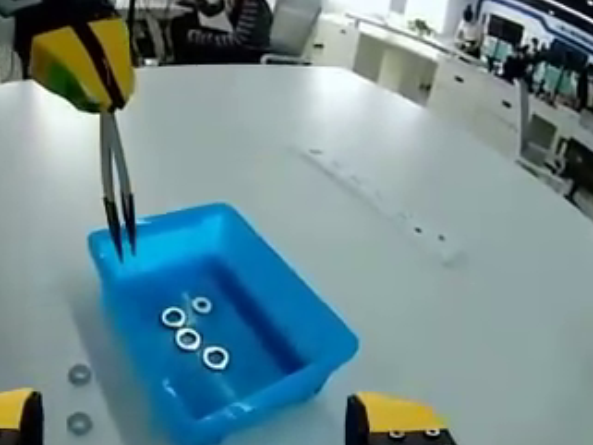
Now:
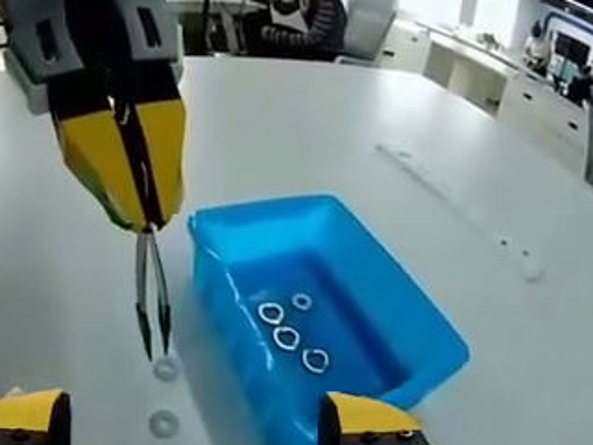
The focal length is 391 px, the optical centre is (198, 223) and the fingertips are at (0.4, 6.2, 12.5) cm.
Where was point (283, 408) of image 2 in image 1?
[185, 403]
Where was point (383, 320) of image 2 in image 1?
[281, 316]
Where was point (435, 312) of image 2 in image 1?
[323, 307]
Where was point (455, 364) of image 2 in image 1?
[347, 353]
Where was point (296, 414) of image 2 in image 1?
[198, 407]
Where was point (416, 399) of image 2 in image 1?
[317, 387]
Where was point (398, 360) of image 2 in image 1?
[296, 352]
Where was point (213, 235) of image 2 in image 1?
[112, 252]
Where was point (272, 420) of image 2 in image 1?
[175, 413]
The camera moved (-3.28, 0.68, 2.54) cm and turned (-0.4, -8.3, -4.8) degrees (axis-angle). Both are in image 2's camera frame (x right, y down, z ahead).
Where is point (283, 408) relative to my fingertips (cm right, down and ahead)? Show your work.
Same point in image 1: (185, 403)
Lens distortion: too large to triangulate
Depth ≈ 15.9 cm
Right of the camera ≈ 3.8 cm
Down from the camera ≈ 8.4 cm
From the fingertips = (right, down, depth) − fingertips = (3.8, 8.4, 15.9) − (0.4, 6.2, 12.5) = (3.4, 2.2, 3.4) cm
Between the fingers? no
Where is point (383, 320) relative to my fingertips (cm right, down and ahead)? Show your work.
Same point in image 1: (281, 316)
Lens distortion: too large to triangulate
Depth ≈ 24.2 cm
Right of the camera ≈ 12.7 cm
Down from the camera ≈ 6.7 cm
From the fingertips = (right, down, depth) − fingertips = (12.7, 6.7, 24.2) − (0.4, 6.2, 12.5) = (12.3, 0.5, 11.7) cm
Between the fingers? no
